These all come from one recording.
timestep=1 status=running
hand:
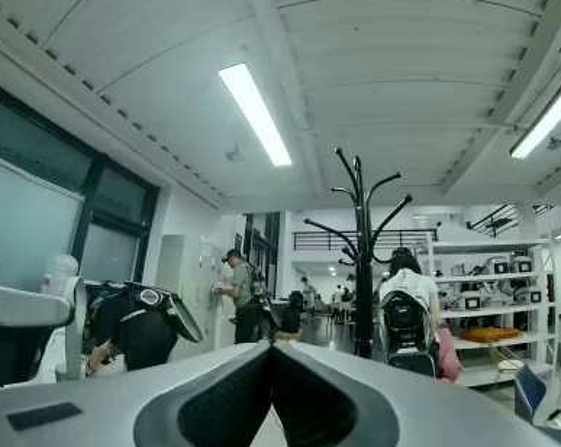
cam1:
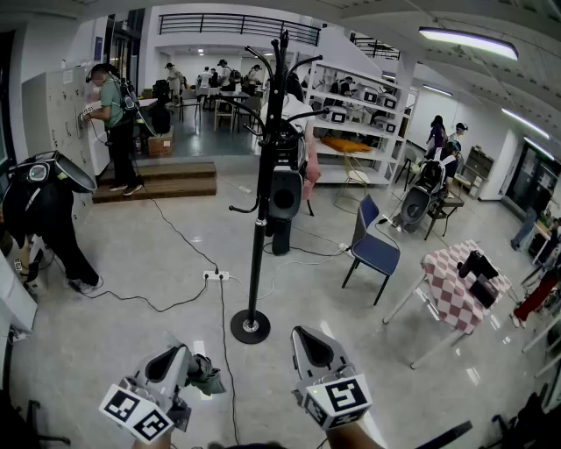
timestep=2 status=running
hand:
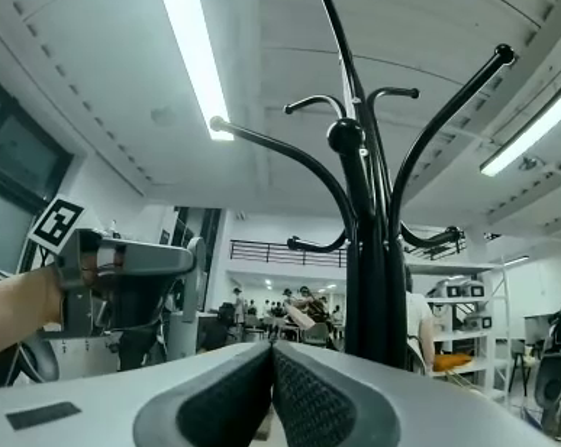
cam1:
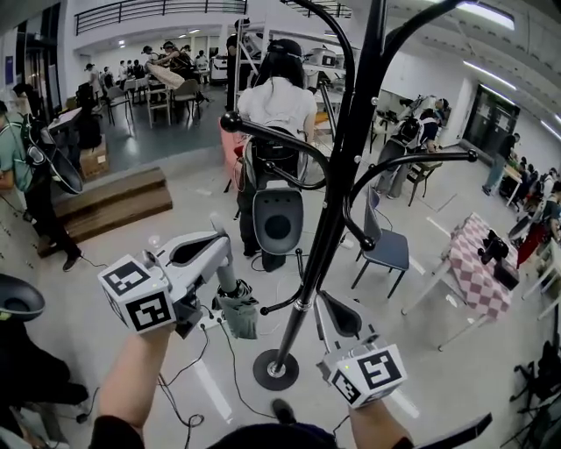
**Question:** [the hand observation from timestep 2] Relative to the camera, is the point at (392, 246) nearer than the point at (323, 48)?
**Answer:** Yes

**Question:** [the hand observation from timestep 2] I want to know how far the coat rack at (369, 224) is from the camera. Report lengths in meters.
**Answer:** That's 0.20 meters.

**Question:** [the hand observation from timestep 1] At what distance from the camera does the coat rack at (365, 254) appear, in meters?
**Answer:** It's roughly 0.69 meters from the lens.

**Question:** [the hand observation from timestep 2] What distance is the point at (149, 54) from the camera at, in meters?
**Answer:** The depth is 1.31 meters.

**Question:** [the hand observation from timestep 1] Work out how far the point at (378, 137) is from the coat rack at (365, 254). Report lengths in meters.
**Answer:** I get 2.05 meters.

